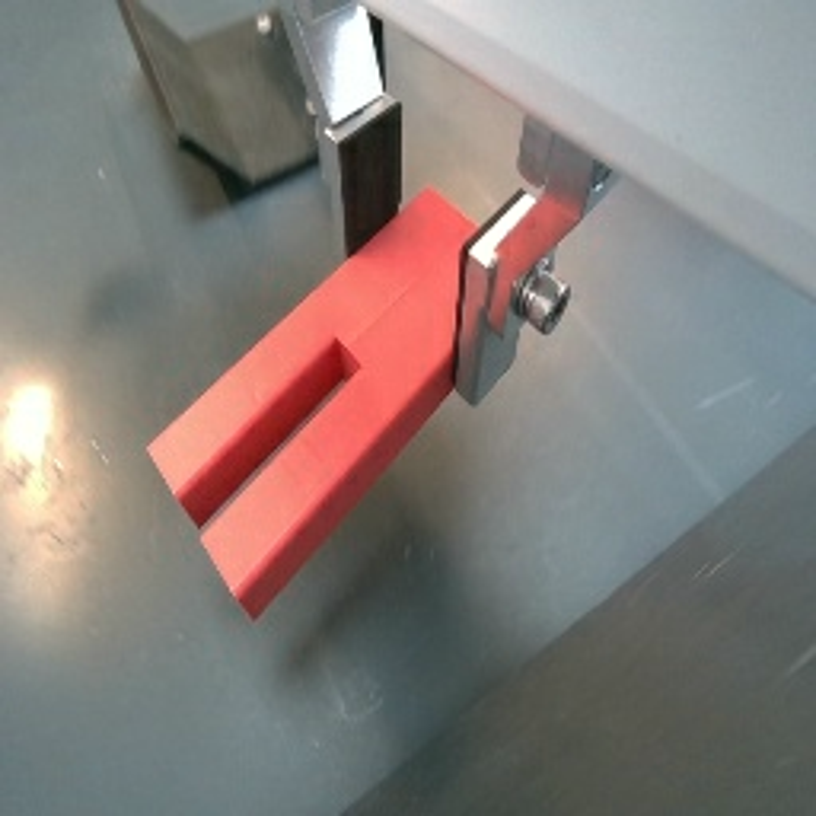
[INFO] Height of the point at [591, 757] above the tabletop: 3.5 cm
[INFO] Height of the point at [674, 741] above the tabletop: 4.2 cm
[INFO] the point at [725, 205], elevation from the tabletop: 12.3 cm
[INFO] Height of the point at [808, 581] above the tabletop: 3.7 cm
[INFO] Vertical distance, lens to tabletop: 16.3 cm
